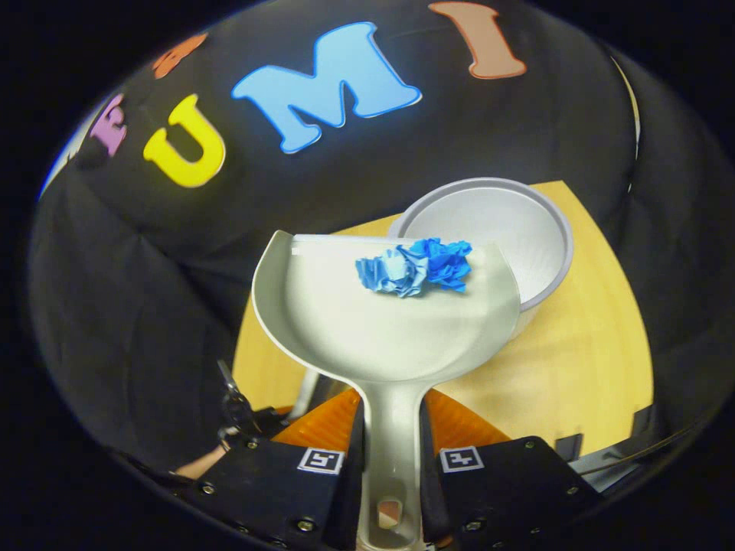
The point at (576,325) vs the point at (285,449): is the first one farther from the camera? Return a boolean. true
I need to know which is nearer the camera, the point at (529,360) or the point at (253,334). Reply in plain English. Out of the point at (529,360) and the point at (253,334), closest to the camera is the point at (529,360).
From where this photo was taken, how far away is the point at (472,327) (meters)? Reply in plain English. The camera sees the point at (472,327) at a depth of 0.163 m.
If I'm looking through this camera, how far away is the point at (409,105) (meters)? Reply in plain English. The camera's distance to the point at (409,105) comes out to 0.416 m.
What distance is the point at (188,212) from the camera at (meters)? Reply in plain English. The point at (188,212) appears at a camera distance of 0.650 m.
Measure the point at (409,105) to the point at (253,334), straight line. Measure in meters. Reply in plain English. The distance of the point at (409,105) from the point at (253,334) is about 0.889 m.
